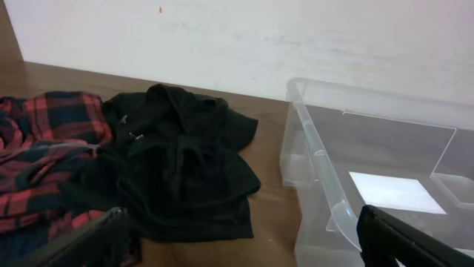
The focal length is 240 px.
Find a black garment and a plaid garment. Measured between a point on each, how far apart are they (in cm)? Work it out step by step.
Black garment: at (170, 173), depth: about 27.8 cm
Plaid garment: at (55, 128), depth: about 32.5 cm
Difference across the image: about 18.0 cm
Depth difference = 32.5 - 27.8 = 4.7 cm
Total distance = sqrt(difference across the image^2 + depth difference^2) = sqrt(18.0^2 + 4.7^2) = 18.6 cm
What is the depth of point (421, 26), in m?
0.509
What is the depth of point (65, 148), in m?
0.285
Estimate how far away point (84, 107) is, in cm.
36.8
